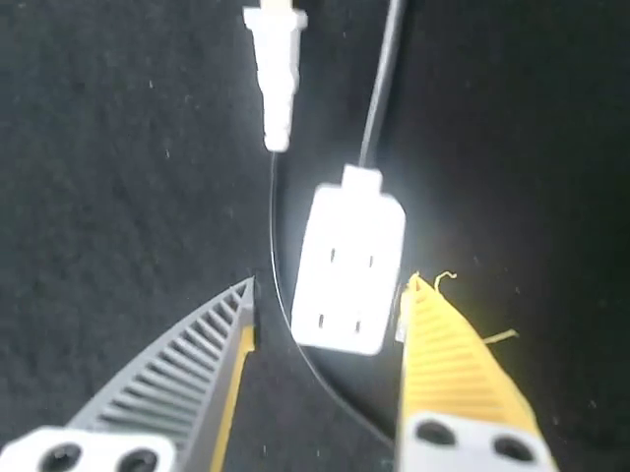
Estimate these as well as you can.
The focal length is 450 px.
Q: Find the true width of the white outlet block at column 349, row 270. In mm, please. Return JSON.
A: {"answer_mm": 29}
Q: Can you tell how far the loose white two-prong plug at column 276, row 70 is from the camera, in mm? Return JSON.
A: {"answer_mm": 121}
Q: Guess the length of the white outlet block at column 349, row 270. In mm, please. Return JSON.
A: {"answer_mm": 56}
